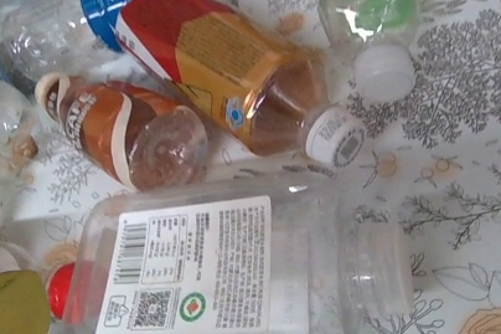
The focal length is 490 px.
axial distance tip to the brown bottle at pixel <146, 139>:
166 mm
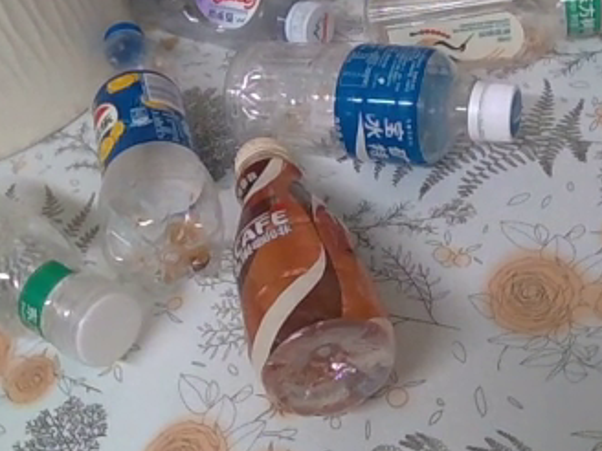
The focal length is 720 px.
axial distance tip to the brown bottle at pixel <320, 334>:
147 mm
